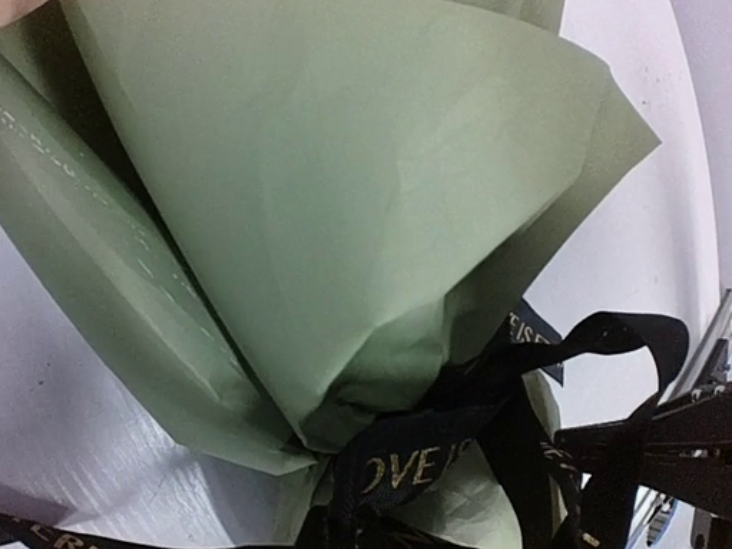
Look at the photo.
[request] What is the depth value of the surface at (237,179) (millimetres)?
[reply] 71
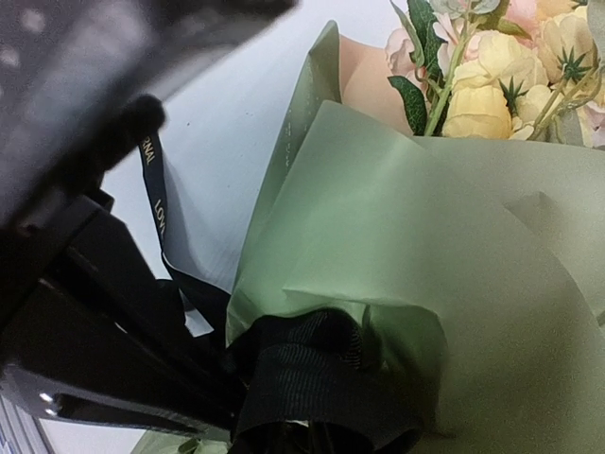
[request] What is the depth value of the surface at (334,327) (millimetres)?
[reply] 85
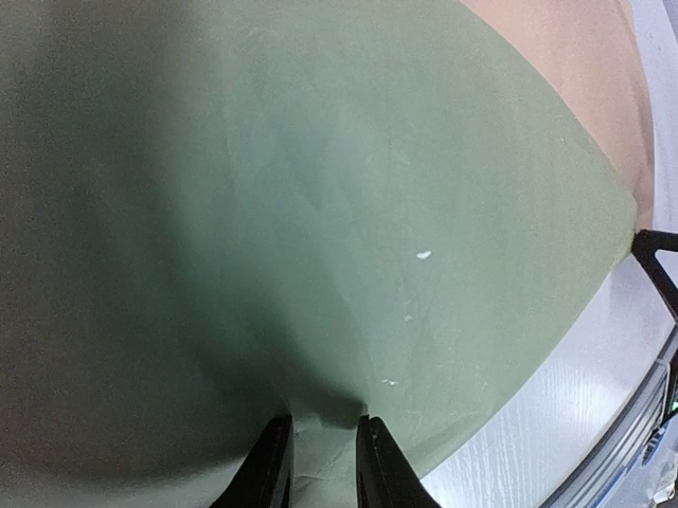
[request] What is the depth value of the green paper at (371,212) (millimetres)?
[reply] 105
